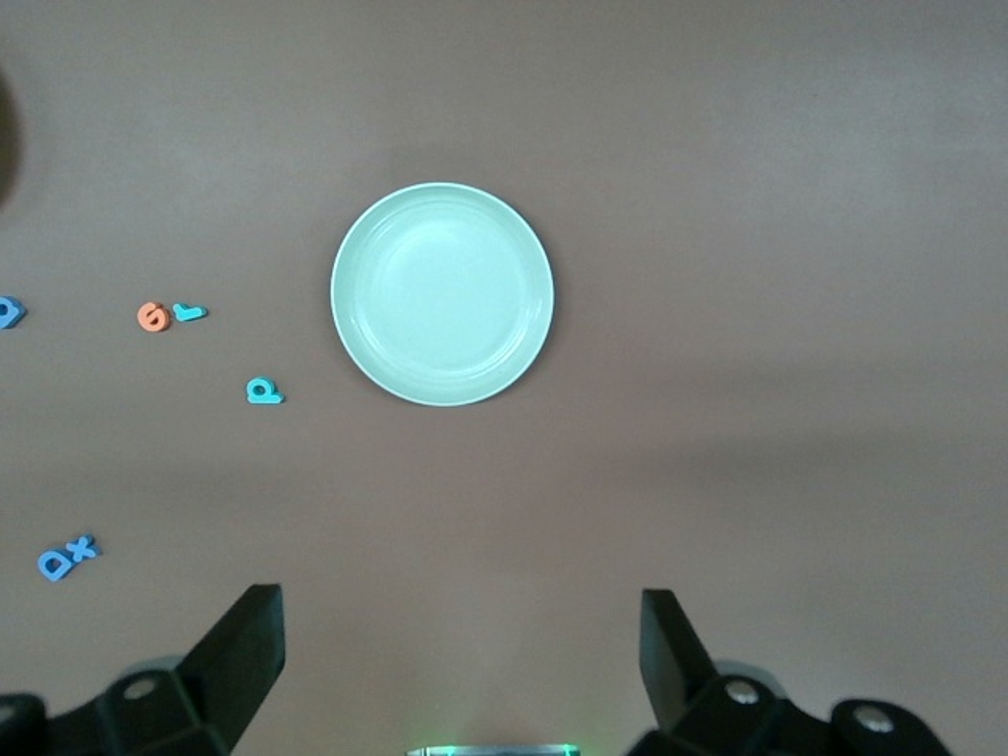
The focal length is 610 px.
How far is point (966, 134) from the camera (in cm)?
53.6
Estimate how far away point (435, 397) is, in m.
0.568
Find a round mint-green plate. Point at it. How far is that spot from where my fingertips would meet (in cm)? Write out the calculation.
Where the fingertips would meet: pixel (467, 602), depth ≈ 16.4 cm
Round mint-green plate: pixel (443, 282), depth ≈ 56.0 cm
Ahead = object depth - fingertip depth = 56.0 - 16.4 = 39.6 cm
Right of the fingertips ≈ -4.8 cm
Down from the fingertips ≈ -14.9 cm
Distance = √(ahead² + right² + down²) = √(39.6² + (-4.8)² + (-14.9)²) = 42.6 cm
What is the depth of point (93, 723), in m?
0.100
